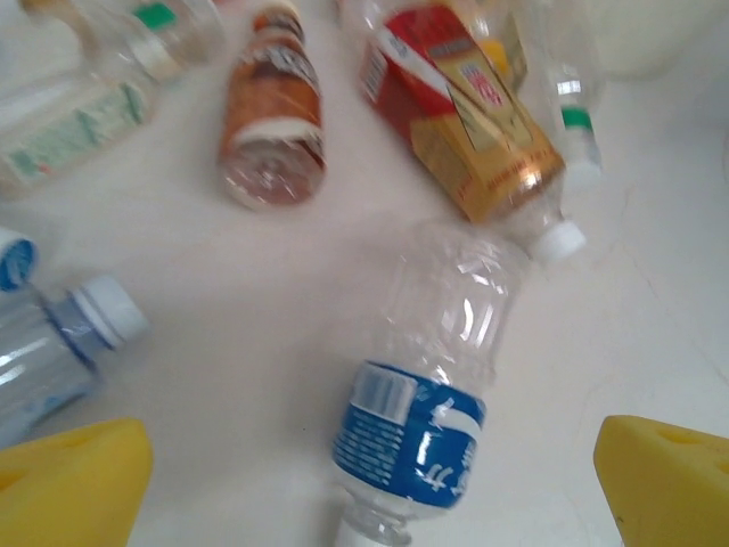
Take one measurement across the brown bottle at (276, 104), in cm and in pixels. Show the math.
True span ≈ 5.0 cm
Opposite edges: (227, 108), (319, 101)
Span in the image = √((319 − 227)² + (108 − 101)²) = 92 px
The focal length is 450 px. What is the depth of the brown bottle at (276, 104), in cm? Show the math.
Distance from the camera = focal length × true span / span in the image = 450 × 5.0 / 92 = 24.5 cm
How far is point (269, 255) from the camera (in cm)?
25.8
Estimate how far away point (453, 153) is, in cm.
26.5
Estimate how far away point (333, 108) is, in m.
0.314
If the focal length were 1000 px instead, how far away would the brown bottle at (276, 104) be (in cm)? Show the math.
Distance from the camera = focal length × true span / span in the image = 1000 × 5.0 / 92 = 54.3 cm
